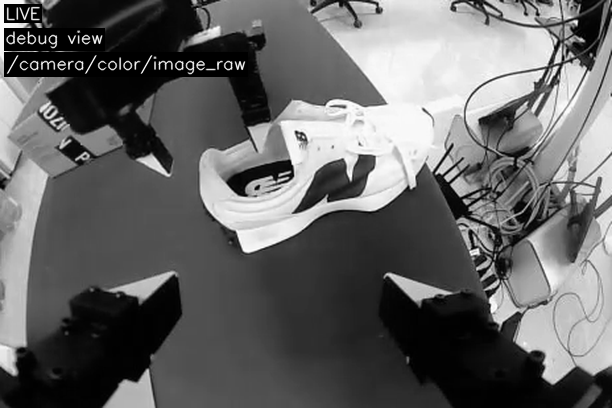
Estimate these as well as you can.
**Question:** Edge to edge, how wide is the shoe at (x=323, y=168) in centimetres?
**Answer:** 13.0

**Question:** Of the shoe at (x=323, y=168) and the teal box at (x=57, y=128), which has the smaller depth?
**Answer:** shoe

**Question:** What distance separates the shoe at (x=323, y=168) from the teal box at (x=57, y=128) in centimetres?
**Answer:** 46.4

